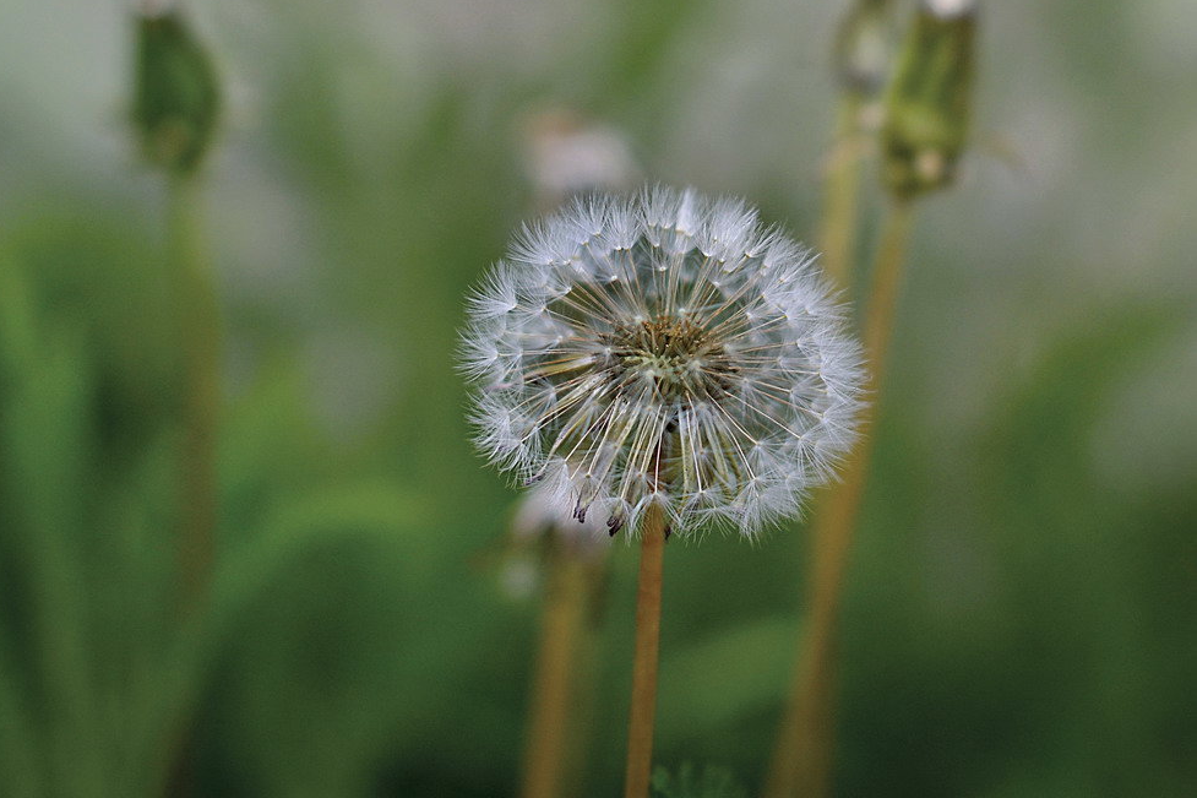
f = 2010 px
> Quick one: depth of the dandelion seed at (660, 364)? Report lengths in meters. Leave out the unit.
0.215
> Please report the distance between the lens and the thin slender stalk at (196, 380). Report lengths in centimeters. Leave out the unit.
30.4
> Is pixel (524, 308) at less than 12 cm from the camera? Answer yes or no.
no
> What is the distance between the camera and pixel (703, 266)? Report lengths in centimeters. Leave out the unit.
22.6
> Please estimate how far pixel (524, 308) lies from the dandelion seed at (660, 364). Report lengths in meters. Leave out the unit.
0.024
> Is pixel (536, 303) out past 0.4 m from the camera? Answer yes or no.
no
